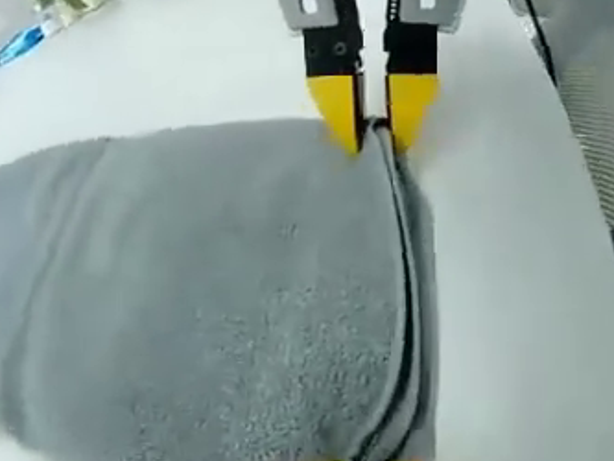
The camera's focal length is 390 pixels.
Estimate the distance that separates the round white tabletop at (511, 283) and the spot at pixel (144, 8). Measure in inches. Round it. 25 inches
I'd like to know the distance between the thick grey terry towel at (188, 319) and the spot at pixel (391, 386). Measure in inches. Round it. 3 inches
Can you tell if the round white tabletop at (511, 283) is more than 4.2 inches away from the camera? Write 1 for yes and 0 for no. 1
From where this photo was taken, how far away is the spot at pixel (144, 8), in inches? Round it. 20 inches
Give the depth of the thick grey terry towel at (188, 319) relative to the camera. Measure in inches. Round it. 6 inches
